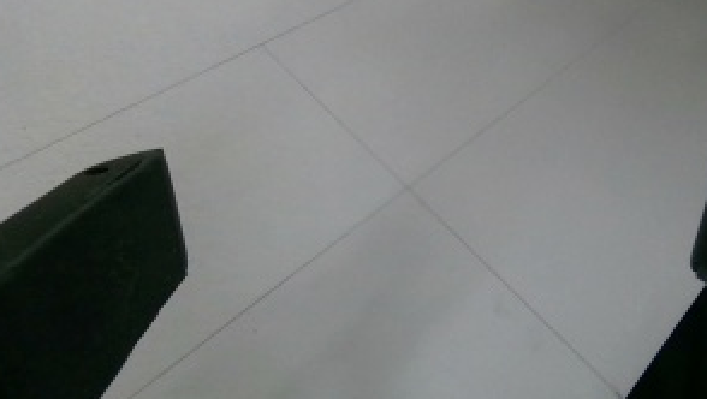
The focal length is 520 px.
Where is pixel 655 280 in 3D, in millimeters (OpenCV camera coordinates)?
(119, 32, 194)

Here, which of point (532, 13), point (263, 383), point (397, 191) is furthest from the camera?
point (532, 13)

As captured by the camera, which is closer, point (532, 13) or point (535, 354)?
point (535, 354)

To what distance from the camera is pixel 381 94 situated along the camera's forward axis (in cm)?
22.6

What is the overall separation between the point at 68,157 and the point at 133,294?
0.451ft

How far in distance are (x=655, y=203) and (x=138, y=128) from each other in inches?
8.36

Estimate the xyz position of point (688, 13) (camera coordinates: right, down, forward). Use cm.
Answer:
(19.3, -10.7, 28.5)

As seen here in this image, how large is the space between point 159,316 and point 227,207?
0.044 m

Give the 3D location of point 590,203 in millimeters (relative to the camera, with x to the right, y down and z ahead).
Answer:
(99, 1, 210)

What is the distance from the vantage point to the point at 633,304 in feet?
0.617

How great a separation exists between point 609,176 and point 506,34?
3.46 inches

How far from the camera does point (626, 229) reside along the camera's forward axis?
20.5 cm

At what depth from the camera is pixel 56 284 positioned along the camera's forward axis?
0.209 ft

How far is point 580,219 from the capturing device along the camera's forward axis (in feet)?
0.672

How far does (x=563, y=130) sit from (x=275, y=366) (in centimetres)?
15.8

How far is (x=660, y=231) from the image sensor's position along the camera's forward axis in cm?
20.6

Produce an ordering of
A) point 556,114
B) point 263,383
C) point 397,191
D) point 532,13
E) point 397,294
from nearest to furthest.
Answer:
point 263,383, point 397,294, point 397,191, point 556,114, point 532,13

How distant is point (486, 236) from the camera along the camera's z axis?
0.643 feet

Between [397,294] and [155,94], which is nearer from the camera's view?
[397,294]

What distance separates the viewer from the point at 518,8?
0.872 ft

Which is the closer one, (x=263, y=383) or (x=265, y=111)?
(x=263, y=383)

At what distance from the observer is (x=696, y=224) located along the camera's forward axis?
0.689 feet

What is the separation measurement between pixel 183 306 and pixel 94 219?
0.107m
